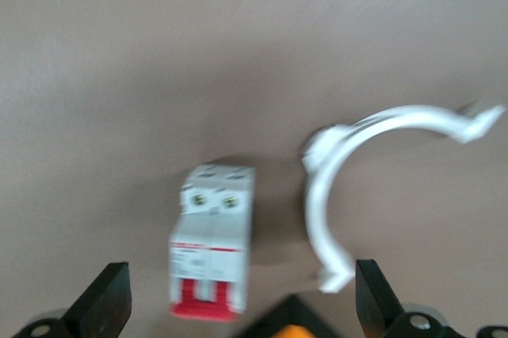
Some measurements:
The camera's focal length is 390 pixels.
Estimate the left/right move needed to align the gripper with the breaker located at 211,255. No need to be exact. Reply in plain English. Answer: Lining my fingers up with the breaker located at 211,255 takes a sideways move of 2 centimeters left.
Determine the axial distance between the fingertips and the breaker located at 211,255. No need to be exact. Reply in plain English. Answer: The along-axis distance from the fingertips to the breaker located at 211,255 works out to 3 centimeters.
